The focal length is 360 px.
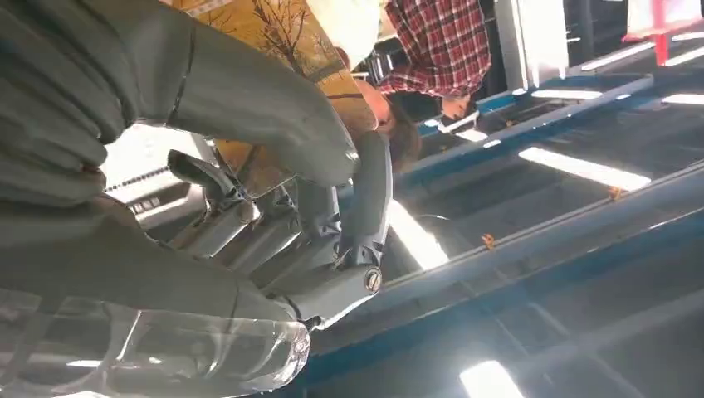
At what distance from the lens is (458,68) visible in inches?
80.18
